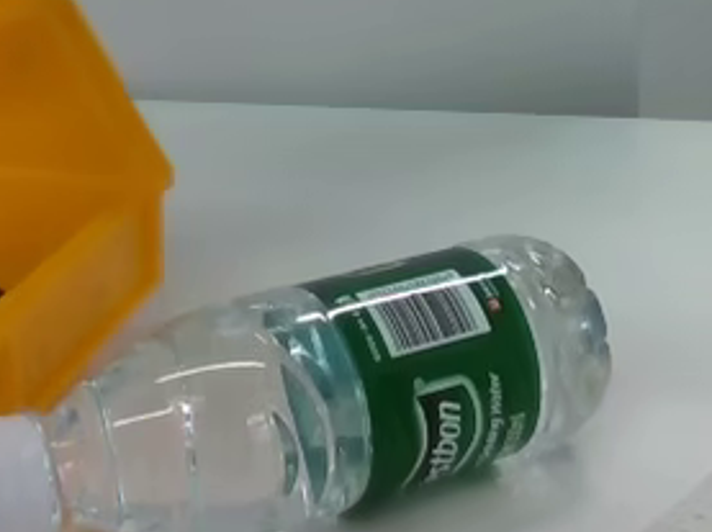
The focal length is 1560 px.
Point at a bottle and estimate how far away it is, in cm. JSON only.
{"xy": [273, 412], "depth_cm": 38.6}
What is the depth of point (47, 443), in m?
0.37
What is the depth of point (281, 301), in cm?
41.0
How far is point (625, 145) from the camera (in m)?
0.73
